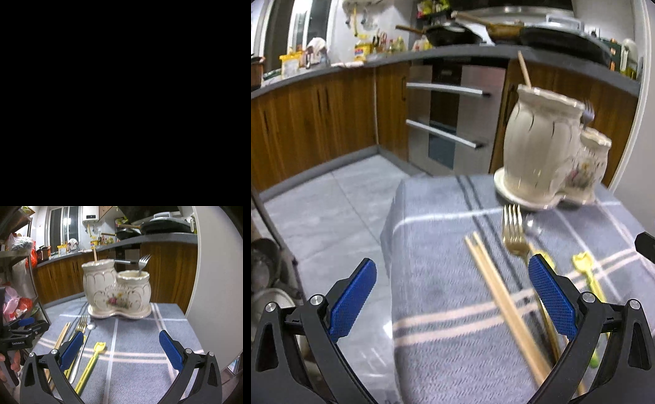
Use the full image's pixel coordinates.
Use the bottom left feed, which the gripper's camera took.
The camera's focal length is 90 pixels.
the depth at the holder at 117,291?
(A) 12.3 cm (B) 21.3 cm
(B) 21.3 cm

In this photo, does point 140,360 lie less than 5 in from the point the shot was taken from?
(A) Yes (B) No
(B) No

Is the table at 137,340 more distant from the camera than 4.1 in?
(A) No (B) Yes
(B) Yes

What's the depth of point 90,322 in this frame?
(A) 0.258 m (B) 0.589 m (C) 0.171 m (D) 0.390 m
(A) 0.258 m

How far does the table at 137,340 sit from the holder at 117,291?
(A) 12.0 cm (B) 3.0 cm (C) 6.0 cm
(A) 12.0 cm

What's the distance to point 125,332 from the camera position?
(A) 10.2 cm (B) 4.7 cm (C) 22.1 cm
(C) 22.1 cm

